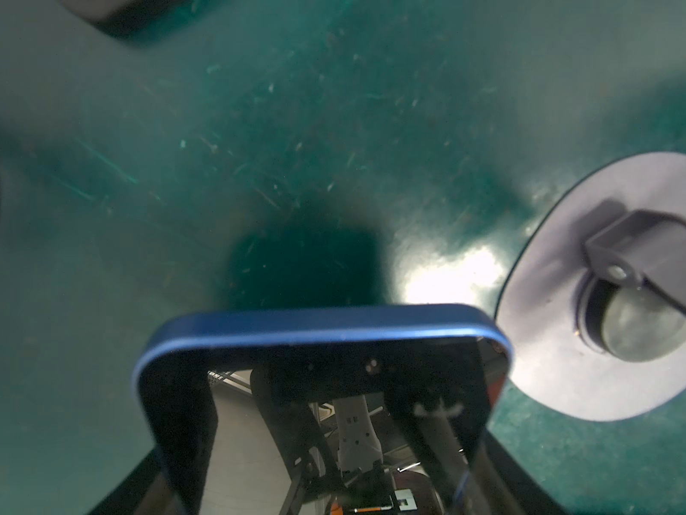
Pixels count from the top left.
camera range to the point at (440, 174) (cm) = 9
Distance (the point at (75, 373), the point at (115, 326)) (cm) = 2
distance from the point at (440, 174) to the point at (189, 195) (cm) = 7
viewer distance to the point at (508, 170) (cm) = 9
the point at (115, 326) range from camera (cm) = 9
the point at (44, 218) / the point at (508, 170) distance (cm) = 13
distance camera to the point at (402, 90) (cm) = 8
